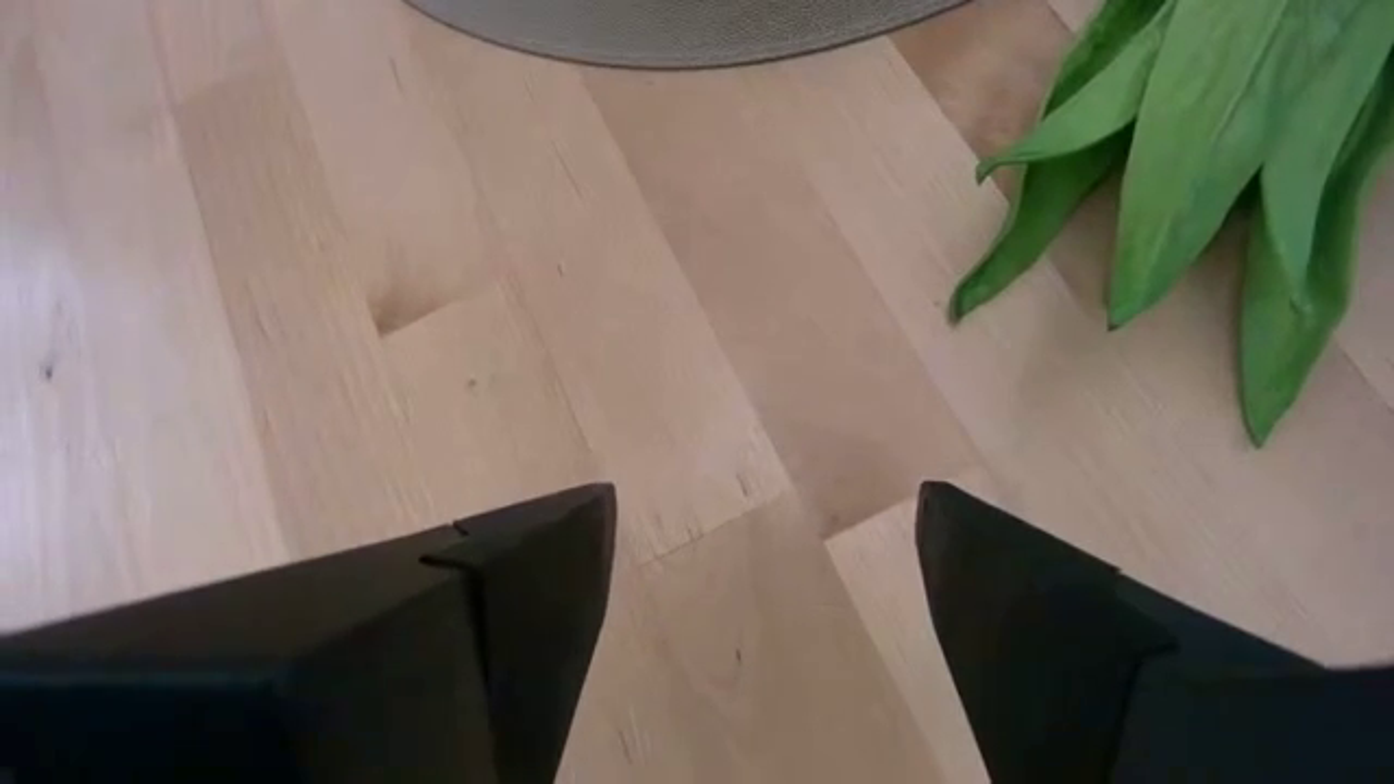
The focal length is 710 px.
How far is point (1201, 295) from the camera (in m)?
0.19
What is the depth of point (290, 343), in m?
0.22
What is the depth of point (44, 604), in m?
0.21
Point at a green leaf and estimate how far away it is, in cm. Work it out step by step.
Position in the image: (1246, 46)
Endpoints: (1148, 86), (1258, 168)
Span in pixels = sqrt((1258 - 1148)**2 + (168 - 86)**2) = 137 px
Physical span ~ 3.2 cm
Depth = focal length * physical span / span in pixels = 710 * 3.2 / 137 = 16.6 cm
